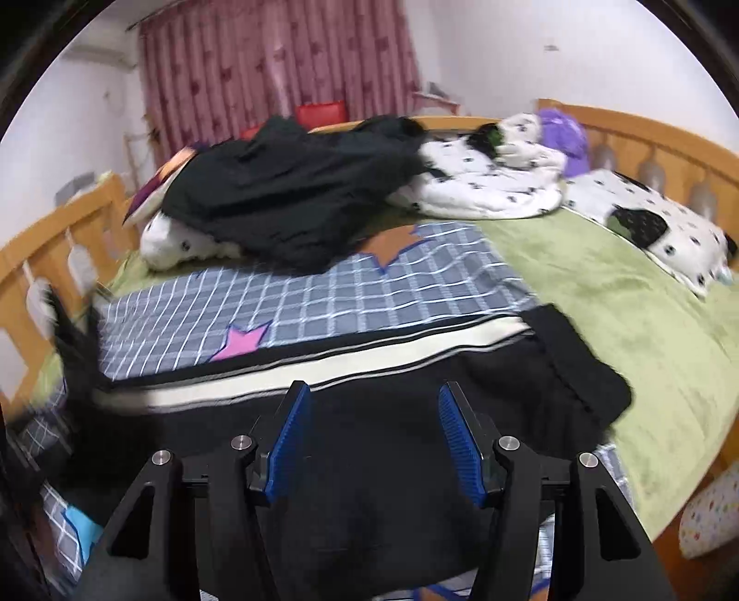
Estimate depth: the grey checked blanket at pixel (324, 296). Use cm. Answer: 44.1 cm
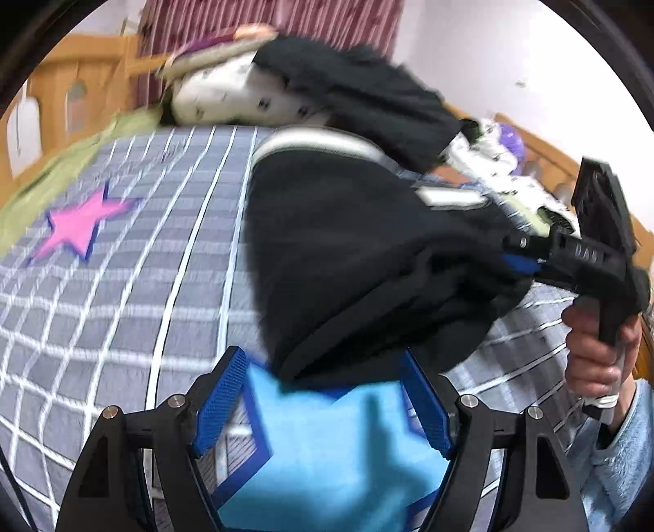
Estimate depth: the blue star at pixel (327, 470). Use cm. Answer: 10.0 cm
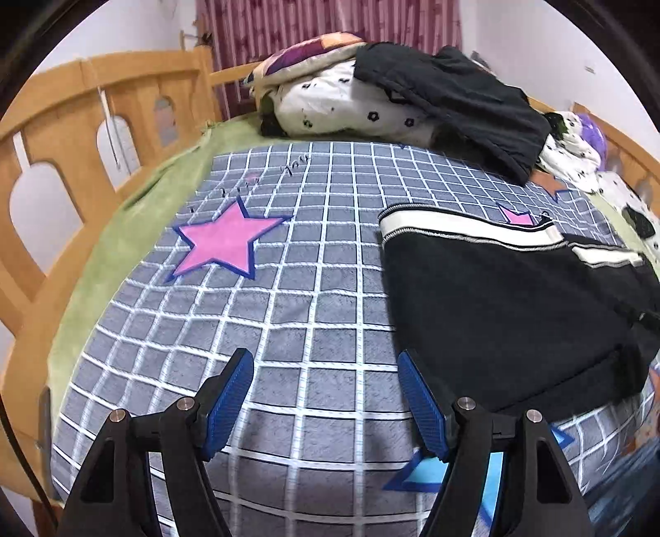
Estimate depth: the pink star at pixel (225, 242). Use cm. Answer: 30.9 cm
